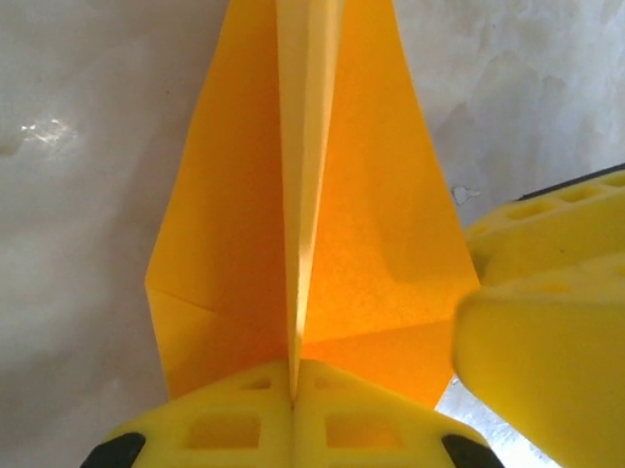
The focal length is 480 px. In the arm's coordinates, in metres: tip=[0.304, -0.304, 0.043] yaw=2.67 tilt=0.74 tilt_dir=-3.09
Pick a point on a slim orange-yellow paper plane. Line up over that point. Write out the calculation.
Slim orange-yellow paper plane: pixel (339, 250)
Where the gripper would land: (222, 341)
Gap right in the image ~ 0.012 m
Gap up in the image ~ 0.025 m
Image right, in the arm's axes = (cos(yaw), sin(yaw)) = (cos(2.67), sin(2.67)) = (-0.891, 0.454)
Image up, in the arm's axes = (-sin(yaw), cos(yaw)) = (-0.454, -0.891)
Move = gap right * image right + gap up * image up = 0.012 * (-0.891, 0.454) + 0.025 * (-0.454, -0.891) = (-0.022, -0.017) m
Target = tip + move = (0.304, -0.304) + (-0.022, -0.017) = (0.282, -0.321) m
Distance to move = sqrt((-0.022)**2 + (-0.017)**2) = 0.028 m
Lined up before the move (within 0.02 m)? 0.028 >= 0.02, so no
